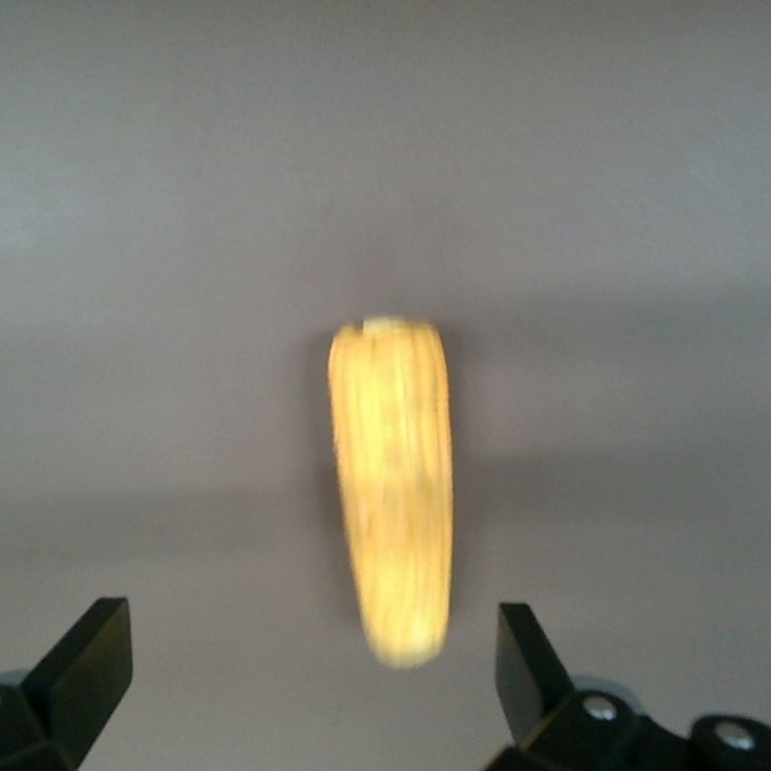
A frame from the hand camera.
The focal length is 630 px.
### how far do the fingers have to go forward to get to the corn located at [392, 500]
9.8 cm

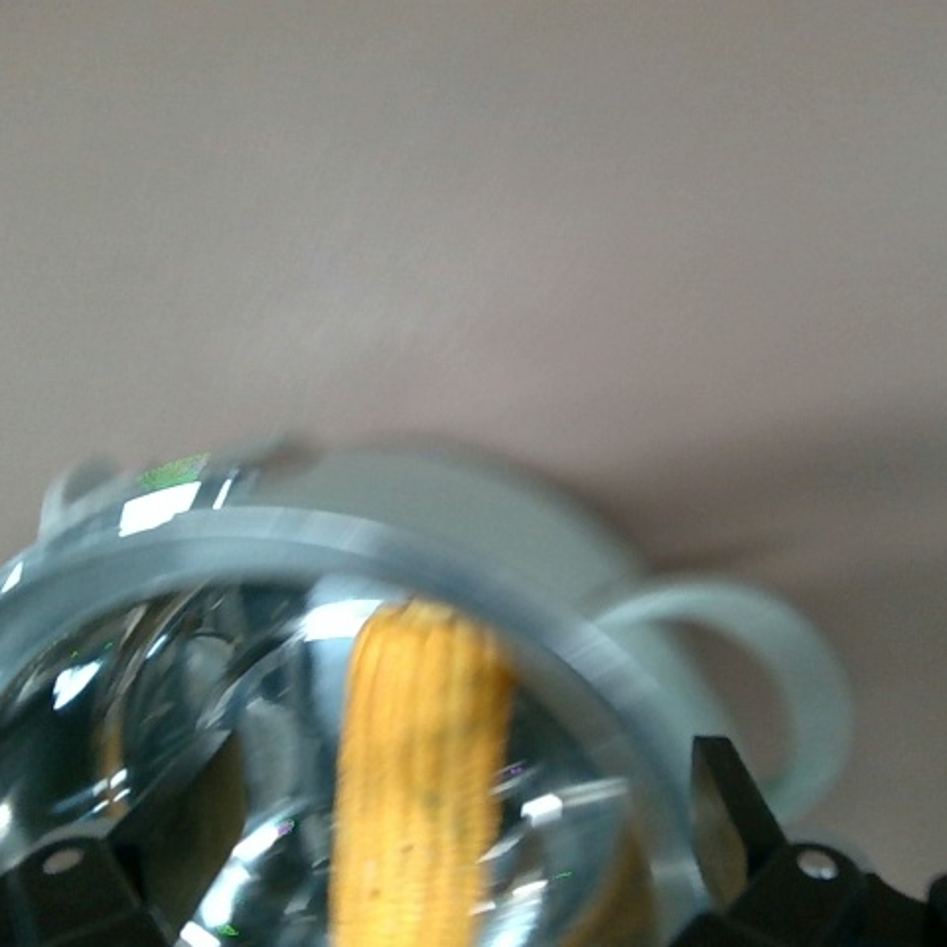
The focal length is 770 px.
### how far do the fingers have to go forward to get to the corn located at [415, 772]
3.5 cm

